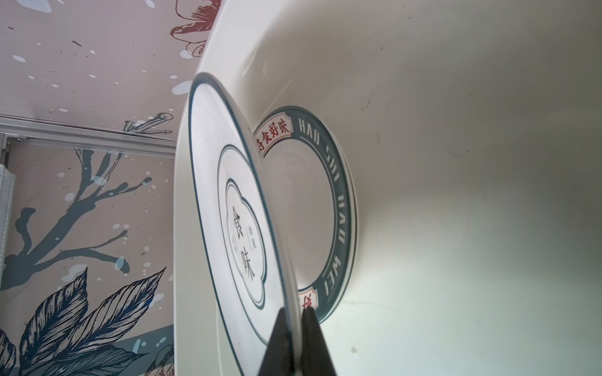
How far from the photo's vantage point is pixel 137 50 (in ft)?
1.18

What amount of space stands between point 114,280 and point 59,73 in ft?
1.43

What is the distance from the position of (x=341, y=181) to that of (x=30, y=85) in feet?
1.96

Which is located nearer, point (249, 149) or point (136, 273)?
point (249, 149)

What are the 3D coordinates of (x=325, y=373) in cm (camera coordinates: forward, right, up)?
(6.2, 0.6, -4.7)

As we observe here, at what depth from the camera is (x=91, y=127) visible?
547mm

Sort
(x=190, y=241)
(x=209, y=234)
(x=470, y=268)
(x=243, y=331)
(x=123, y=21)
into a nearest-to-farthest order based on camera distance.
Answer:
(x=470, y=268) < (x=243, y=331) < (x=209, y=234) < (x=190, y=241) < (x=123, y=21)

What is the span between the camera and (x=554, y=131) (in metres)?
0.09

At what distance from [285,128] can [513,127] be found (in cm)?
15.3

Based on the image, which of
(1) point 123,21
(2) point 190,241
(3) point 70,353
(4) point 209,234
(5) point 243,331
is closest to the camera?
(5) point 243,331

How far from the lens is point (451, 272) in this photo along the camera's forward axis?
121 millimetres

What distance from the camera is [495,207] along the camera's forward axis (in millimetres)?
108

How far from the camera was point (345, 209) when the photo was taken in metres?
0.15

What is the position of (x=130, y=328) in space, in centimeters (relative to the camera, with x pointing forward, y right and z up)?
(55.6, -41.9, -32.3)

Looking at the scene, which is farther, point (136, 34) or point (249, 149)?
point (136, 34)

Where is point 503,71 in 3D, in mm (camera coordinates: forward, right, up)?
(104, 90, 49)

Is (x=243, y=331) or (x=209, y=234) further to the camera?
(x=209, y=234)

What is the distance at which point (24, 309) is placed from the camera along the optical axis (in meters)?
0.46

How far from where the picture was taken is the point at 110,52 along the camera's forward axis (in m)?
0.36

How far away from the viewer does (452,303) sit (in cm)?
12.0

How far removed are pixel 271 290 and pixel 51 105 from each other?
2.083 feet

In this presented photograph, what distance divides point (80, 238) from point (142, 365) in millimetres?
327

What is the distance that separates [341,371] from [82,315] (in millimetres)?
639
